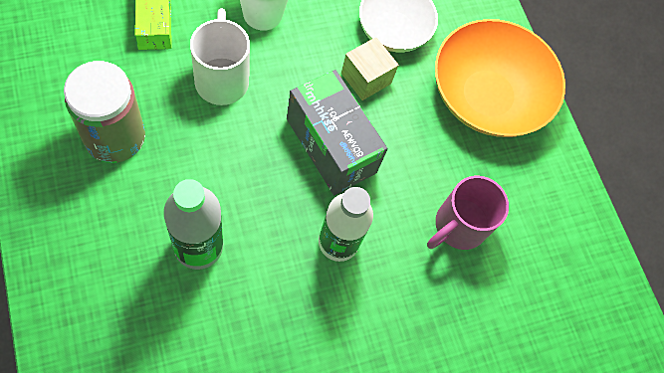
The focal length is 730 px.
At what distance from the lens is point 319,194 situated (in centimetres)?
92.2

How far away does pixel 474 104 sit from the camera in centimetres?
99.1

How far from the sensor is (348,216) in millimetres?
776

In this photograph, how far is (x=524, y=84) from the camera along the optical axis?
39.64 inches

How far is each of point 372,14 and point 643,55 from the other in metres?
1.085

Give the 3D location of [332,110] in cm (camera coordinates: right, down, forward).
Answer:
(0.1, -9.1, 87.8)

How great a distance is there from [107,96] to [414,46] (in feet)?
1.345

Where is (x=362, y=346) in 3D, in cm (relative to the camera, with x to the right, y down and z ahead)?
(3.6, 18.7, 85.9)

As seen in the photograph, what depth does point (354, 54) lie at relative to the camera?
0.945m

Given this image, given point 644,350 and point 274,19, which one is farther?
point 274,19

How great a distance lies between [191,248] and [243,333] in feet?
0.429

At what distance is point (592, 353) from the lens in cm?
88.8

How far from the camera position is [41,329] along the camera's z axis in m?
0.824

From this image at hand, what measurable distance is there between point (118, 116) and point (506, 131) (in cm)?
49.2

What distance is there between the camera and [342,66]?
0.972m
